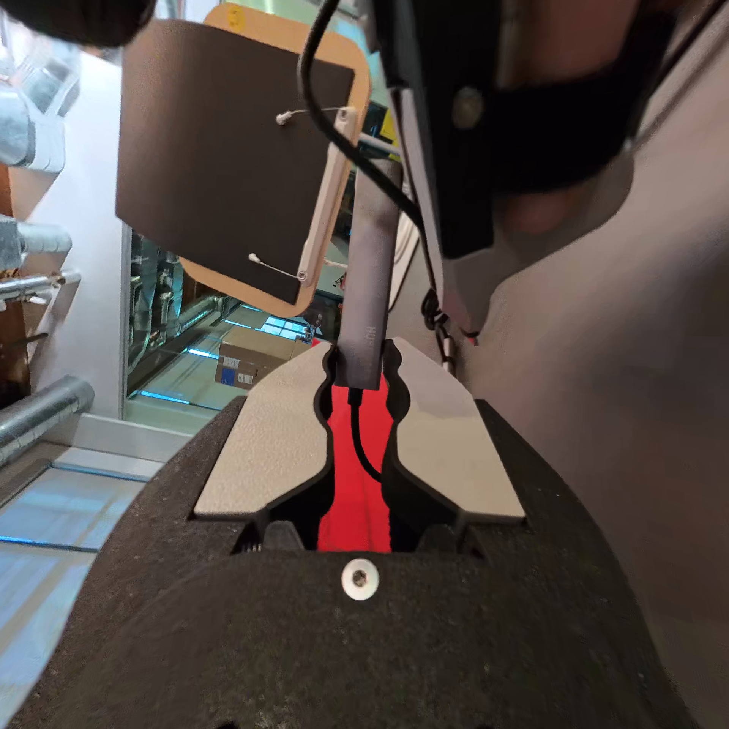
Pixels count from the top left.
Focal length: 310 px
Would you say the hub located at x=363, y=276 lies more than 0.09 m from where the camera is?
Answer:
yes
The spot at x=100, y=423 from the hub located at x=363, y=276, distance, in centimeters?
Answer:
About 387.5 cm apart.
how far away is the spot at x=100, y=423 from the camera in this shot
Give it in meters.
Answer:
That's 2.977 m.
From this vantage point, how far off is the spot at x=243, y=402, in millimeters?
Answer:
Approximately 91 mm.
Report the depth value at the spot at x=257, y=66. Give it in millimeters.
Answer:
375 mm, roughly.
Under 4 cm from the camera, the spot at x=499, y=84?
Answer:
no
